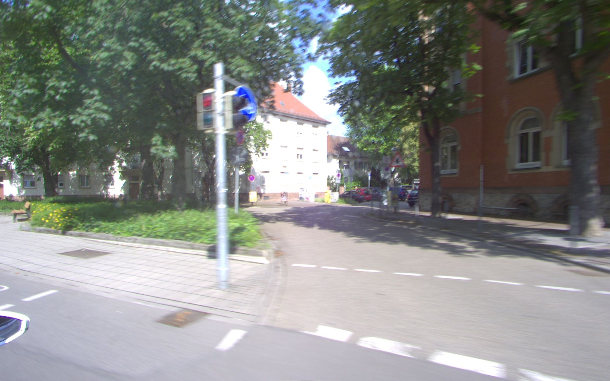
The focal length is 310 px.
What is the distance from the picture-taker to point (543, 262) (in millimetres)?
6422

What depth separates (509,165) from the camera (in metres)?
14.7

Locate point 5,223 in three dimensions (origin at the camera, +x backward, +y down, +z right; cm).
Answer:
(-1350, 112, -1299)

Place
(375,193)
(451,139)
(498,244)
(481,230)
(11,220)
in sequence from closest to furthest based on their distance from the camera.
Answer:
1. (498,244)
2. (481,230)
3. (11,220)
4. (451,139)
5. (375,193)

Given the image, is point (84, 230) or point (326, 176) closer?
point (84, 230)

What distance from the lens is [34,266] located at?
6.62 metres

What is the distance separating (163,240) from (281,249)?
3125 millimetres

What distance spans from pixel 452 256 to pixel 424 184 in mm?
13565

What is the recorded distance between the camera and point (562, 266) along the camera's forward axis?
6.04 m

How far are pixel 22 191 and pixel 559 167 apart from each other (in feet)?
169

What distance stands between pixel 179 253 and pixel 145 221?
9.04ft

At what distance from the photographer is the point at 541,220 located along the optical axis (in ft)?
42.9

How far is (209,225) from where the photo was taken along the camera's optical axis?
8212mm

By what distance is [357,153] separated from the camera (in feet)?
157

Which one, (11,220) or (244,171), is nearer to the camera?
(11,220)

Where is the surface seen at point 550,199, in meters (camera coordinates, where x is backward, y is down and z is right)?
(-12.86, 0.15, 10.09)

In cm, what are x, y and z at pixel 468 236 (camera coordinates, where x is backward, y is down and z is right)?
(-970, 120, 508)

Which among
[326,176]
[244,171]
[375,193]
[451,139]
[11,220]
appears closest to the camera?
[11,220]

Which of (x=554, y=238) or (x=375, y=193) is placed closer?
(x=554, y=238)

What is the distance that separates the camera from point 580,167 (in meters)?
8.52

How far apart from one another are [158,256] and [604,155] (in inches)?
580

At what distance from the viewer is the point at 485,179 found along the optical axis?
1597cm

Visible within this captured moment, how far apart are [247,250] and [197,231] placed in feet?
6.40
